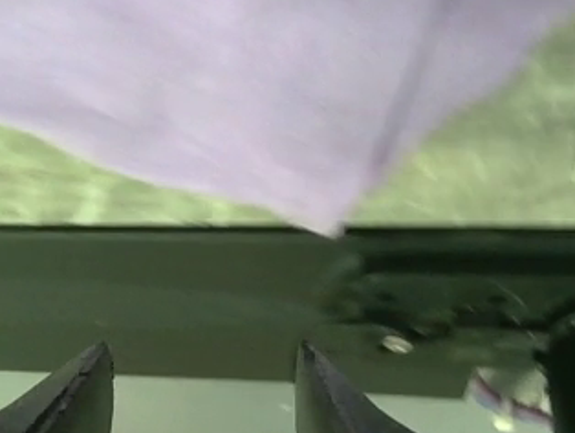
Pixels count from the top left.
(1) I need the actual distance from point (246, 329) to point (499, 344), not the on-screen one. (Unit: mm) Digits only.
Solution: 107
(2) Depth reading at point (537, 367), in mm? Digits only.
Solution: 320
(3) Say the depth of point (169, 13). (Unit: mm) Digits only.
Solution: 184
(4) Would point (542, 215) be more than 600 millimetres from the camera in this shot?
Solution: no
